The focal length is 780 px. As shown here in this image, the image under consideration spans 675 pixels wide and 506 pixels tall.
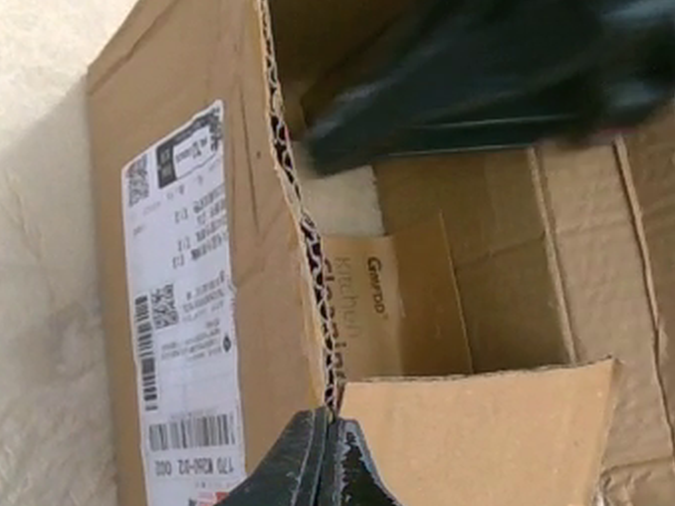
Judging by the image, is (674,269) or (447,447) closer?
(447,447)

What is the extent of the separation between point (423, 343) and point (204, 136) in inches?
6.47

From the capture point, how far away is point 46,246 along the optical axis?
311 millimetres

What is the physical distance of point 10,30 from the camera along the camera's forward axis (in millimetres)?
327

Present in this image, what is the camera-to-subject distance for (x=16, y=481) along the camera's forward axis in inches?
11.06

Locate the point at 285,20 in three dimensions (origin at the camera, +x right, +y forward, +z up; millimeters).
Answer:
(-19, 302, 88)

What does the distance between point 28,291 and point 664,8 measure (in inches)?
9.53

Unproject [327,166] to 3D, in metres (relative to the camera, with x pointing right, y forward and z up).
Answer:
(-0.003, 0.241, 0.026)

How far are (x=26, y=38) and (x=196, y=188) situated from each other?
16.4 centimetres

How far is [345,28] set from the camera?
1.015 feet

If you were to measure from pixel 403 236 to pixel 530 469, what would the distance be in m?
0.15

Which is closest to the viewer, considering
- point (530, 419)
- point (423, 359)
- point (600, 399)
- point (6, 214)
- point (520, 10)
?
point (520, 10)

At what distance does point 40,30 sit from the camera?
334 mm

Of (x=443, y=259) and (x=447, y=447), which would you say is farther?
(x=443, y=259)

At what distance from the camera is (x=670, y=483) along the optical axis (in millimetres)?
241

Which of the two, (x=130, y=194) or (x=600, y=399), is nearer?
(x=600, y=399)

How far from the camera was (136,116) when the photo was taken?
0.847ft

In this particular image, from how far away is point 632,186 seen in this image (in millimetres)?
261

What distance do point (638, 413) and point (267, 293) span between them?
0.465ft

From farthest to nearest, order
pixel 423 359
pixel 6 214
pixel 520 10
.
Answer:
1. pixel 423 359
2. pixel 6 214
3. pixel 520 10

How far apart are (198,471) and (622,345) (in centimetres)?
14.4

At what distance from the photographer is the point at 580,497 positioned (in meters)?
0.24

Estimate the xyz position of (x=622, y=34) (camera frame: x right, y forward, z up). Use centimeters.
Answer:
(6.4, 17.6, 4.9)
